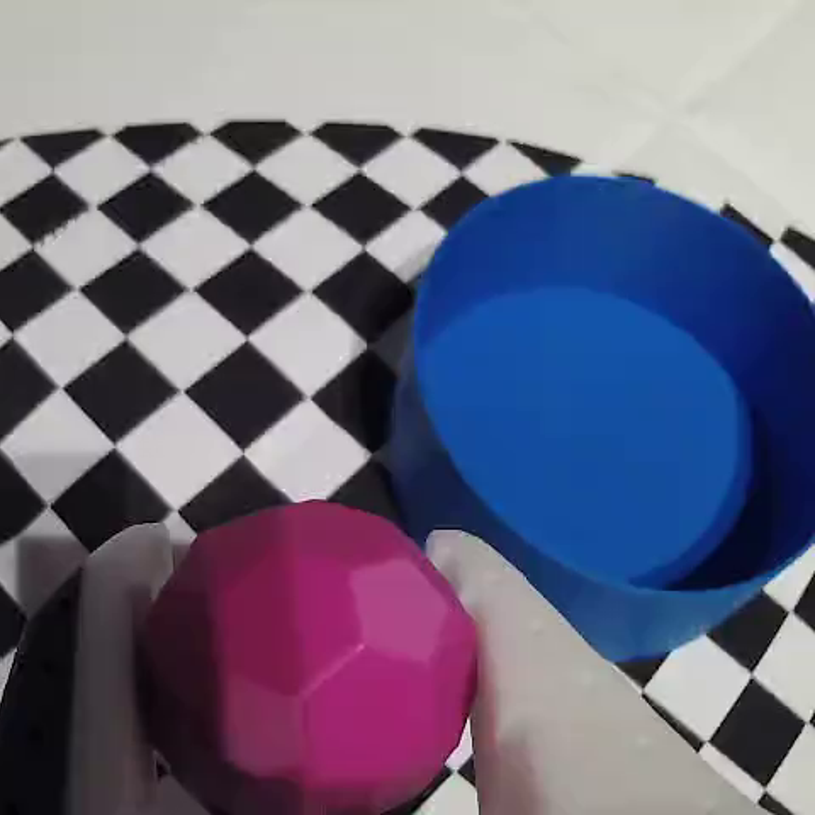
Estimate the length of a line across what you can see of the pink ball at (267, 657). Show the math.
Physical size ≈ 3.5 cm
Edges: (141, 657), (474, 657)
Apparent size = 474 - 141 = 333 px
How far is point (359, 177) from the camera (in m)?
0.246
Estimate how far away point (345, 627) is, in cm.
8.1
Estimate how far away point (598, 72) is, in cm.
28.2
